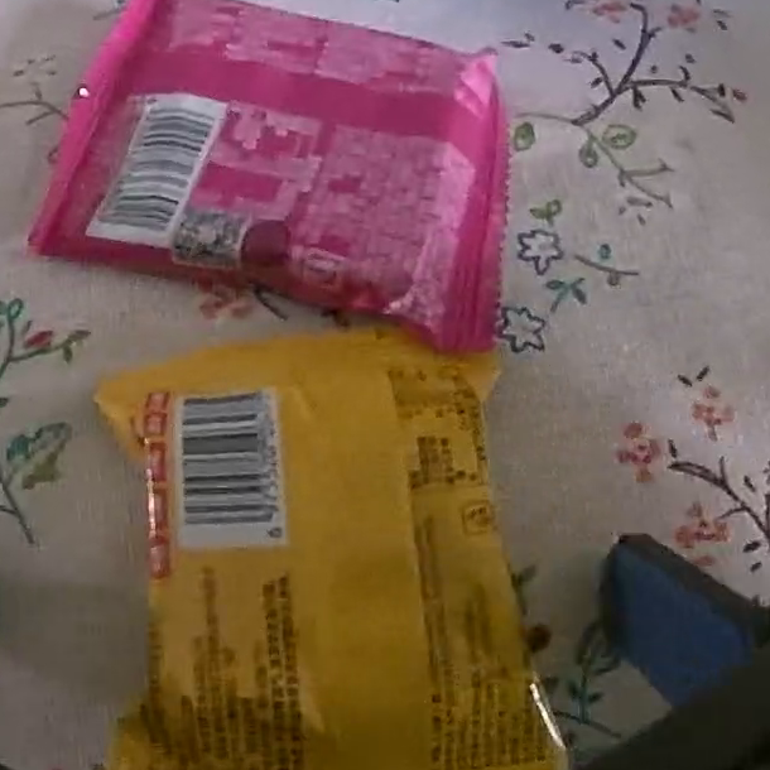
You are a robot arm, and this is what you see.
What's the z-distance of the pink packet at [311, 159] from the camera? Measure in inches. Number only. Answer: 6.7
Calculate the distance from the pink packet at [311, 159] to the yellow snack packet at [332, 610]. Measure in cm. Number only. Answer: 8.2
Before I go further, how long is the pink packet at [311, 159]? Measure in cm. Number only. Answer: 8.7
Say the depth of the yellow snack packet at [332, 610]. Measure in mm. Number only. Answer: 129
